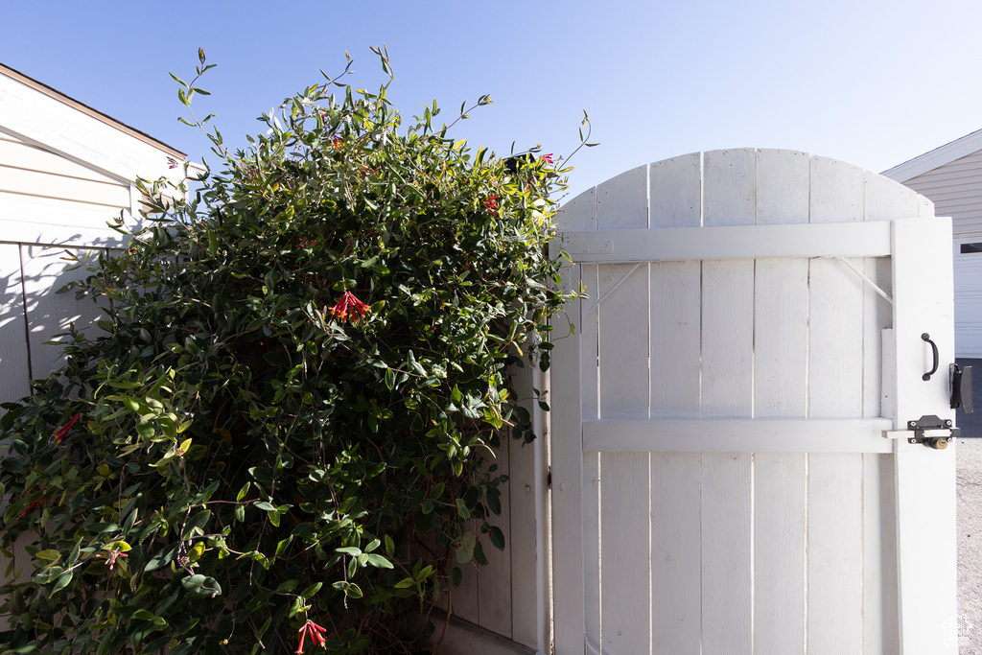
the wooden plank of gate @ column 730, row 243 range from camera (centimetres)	145
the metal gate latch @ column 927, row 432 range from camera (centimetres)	143
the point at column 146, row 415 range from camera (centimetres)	93
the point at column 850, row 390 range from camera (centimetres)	146
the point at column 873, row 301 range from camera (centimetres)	146
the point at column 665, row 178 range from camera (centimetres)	148
